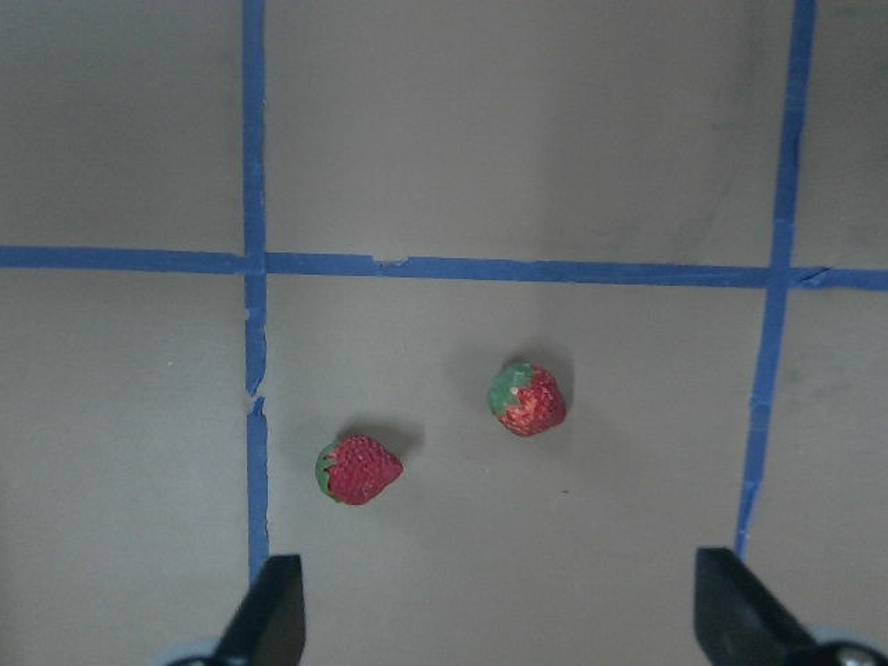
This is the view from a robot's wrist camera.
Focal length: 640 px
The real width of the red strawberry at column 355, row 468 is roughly 3.1cm.
